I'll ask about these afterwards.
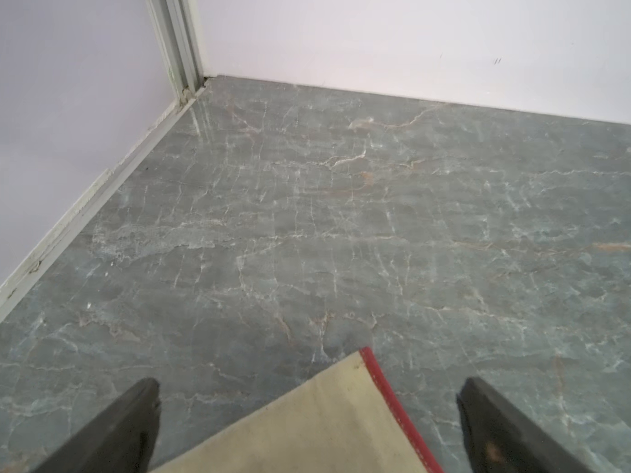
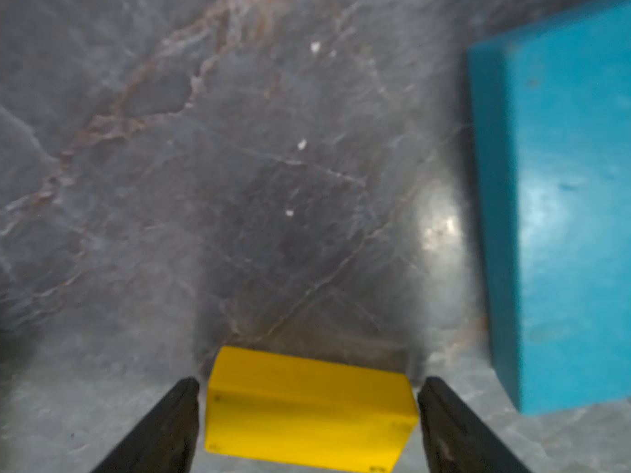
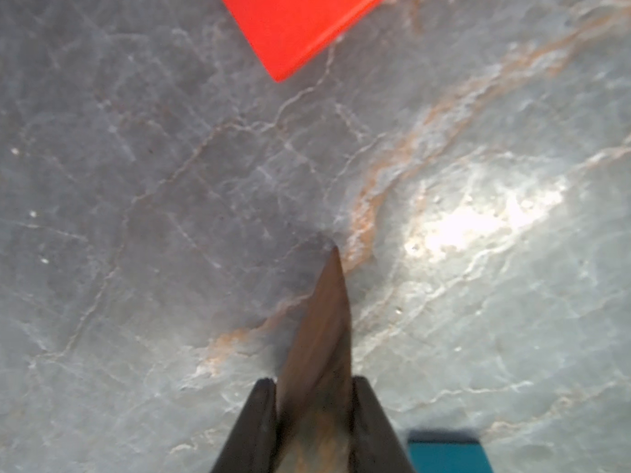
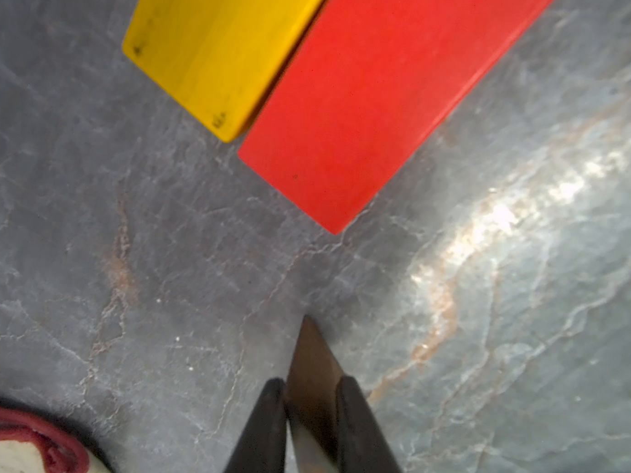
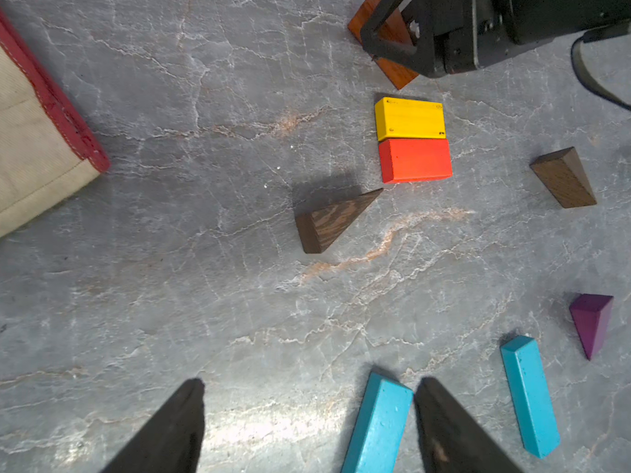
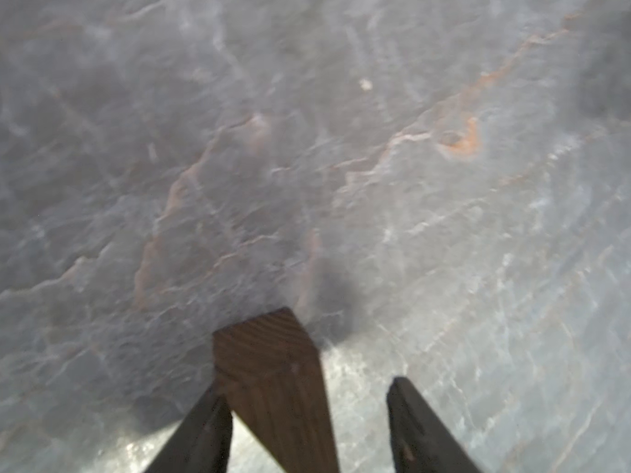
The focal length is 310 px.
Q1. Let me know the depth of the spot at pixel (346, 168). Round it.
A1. about 10 cm

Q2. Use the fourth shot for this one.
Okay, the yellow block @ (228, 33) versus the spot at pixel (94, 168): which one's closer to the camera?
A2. the yellow block @ (228, 33)

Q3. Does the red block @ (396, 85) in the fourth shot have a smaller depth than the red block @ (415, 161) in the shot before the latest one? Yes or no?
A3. yes

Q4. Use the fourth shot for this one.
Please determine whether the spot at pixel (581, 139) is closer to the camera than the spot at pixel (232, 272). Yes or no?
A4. yes

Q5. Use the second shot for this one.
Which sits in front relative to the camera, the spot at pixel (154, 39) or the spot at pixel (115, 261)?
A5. the spot at pixel (154, 39)

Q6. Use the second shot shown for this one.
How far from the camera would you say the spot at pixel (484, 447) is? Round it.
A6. about 7 cm

